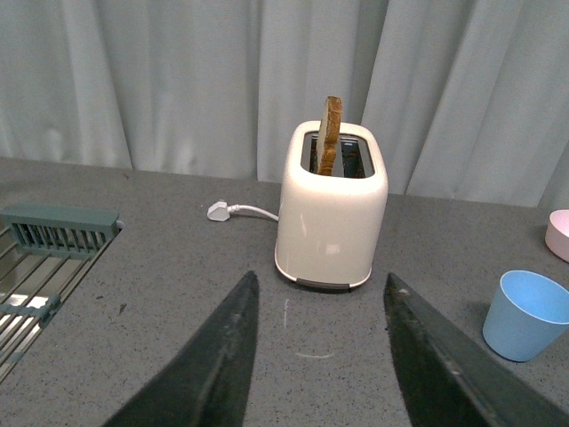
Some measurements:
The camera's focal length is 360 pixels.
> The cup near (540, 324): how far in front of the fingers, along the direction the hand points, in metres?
about 0.18 m
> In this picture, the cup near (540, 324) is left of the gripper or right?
right
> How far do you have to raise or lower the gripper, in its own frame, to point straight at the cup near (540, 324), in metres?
down by 0.21 m
